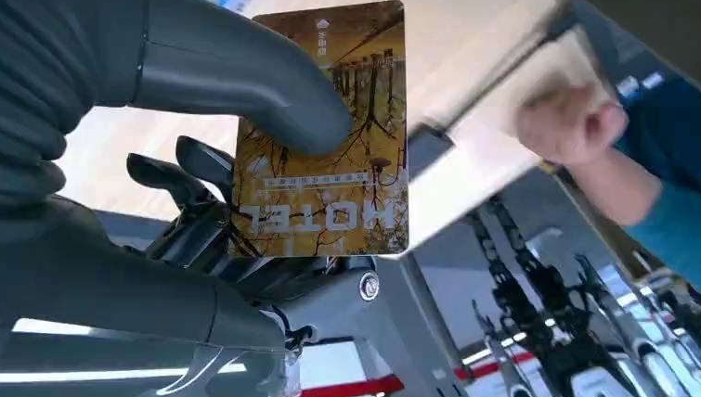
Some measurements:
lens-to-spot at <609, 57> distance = 1.3 feet
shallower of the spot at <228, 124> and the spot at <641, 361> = The spot at <228, 124>
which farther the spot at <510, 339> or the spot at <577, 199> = The spot at <577, 199>
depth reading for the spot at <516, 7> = 1.0 feet
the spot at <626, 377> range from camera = 5.7 feet
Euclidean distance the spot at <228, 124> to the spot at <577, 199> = 9.0 feet
